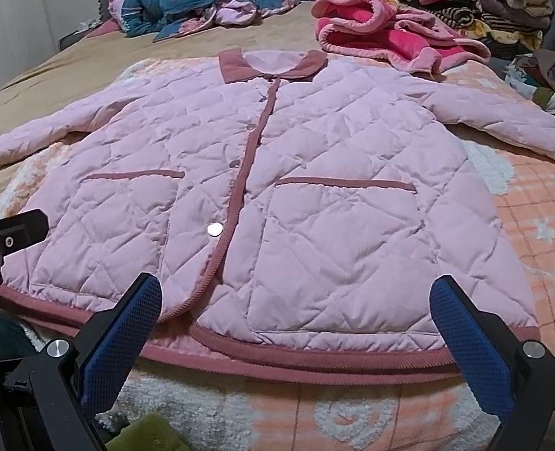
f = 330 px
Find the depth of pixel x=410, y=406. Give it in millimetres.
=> approximately 216 millimetres
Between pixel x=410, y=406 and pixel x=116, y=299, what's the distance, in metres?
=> approximately 0.254 metres
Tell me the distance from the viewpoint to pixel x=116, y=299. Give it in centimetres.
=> approximately 25.9 centimetres
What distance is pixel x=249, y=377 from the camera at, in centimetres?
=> approximately 23.9 centimetres
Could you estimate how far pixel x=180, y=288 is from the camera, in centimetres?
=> approximately 25.8 centimetres
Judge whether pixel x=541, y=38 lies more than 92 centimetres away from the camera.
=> yes
